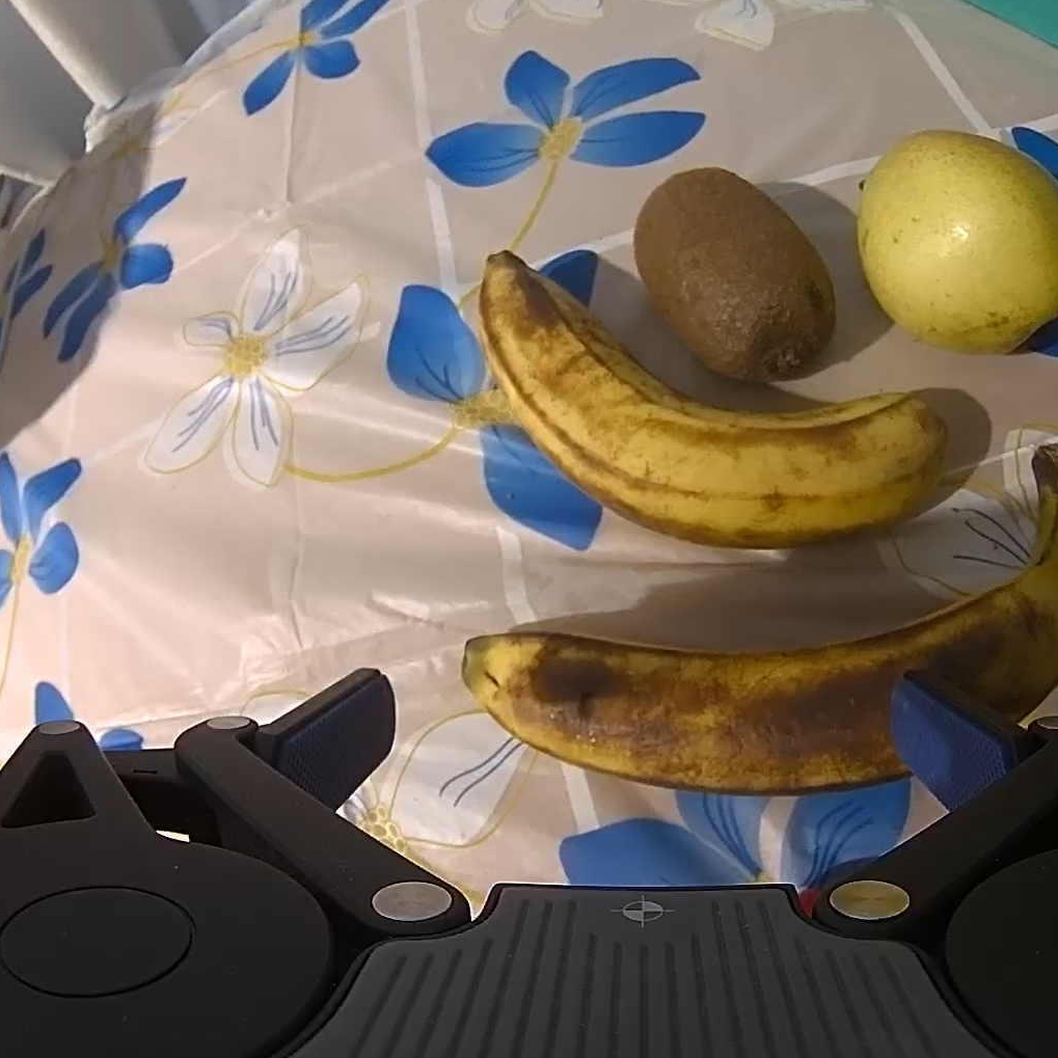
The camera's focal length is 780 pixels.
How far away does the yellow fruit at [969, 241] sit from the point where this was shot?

171 mm.

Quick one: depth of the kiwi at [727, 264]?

194 mm.

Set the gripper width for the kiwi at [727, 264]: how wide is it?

44 mm.

